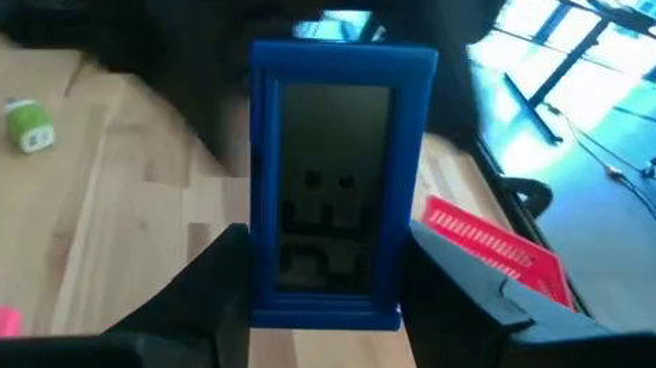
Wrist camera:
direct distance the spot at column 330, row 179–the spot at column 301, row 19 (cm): 9
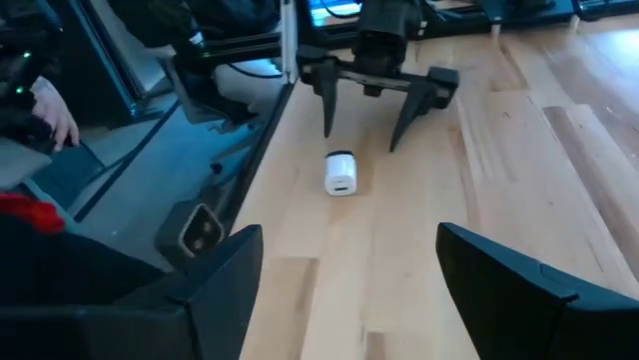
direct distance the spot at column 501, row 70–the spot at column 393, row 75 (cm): 17
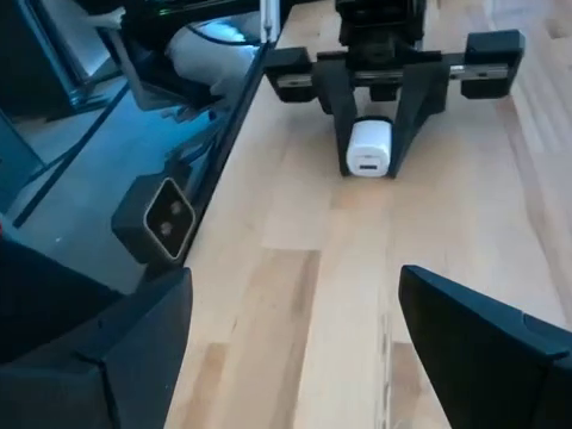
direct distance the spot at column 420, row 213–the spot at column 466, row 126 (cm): 10
